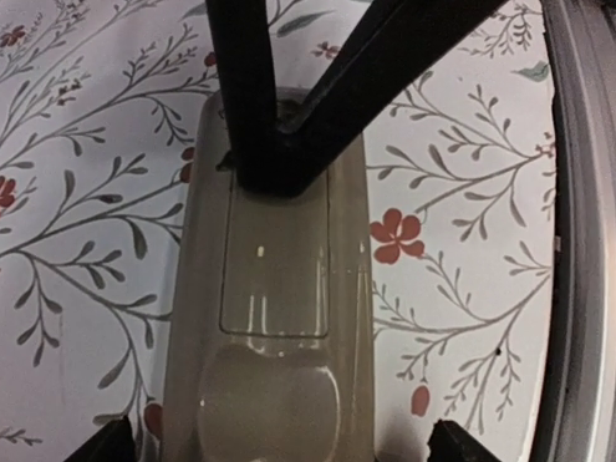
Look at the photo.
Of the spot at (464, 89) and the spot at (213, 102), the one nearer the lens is the spot at (213, 102).
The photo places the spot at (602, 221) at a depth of 14.2 cm.
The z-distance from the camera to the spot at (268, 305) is 9.2 cm.
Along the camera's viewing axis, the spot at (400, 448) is 10.2 cm out.
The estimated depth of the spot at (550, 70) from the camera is 17.6 cm.
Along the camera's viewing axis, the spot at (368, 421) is 8.7 cm out.
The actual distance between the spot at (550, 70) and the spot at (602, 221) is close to 8.2 cm.
